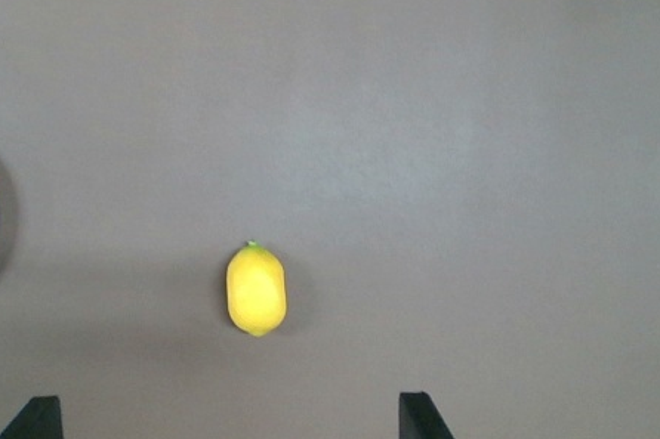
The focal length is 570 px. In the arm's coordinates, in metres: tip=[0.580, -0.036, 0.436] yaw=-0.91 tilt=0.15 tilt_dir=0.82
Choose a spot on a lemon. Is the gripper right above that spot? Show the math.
Lemon: at (255, 271)
Going straight down, the gripper lands at: (264, 266)
Error right in the picture ≈ -0.009 m
Error up in the picture ≈ -0.005 m
Picture right, in the arm's axes = (cos(yaw), sin(yaw)) = (cos(-0.91), sin(-0.91)) = (0.614, -0.790)
Picture up, in the arm's axes = (-sin(yaw), cos(yaw)) = (0.790, 0.614)
Move = error right × picture right + error up × picture up = -0.009 × (0.614, -0.790) + (-0.005) × (0.790, 0.614) = (-0.009, 0.004) m
New position = tip + move = (0.580, -0.036) + (-0.009, 0.004) = (0.571, -0.032) m
Distance to move = √((-0.009)² + 0.004²) = 0.010 m
Lined up (within 0.02 m)? 0.010 < 0.02, so yes
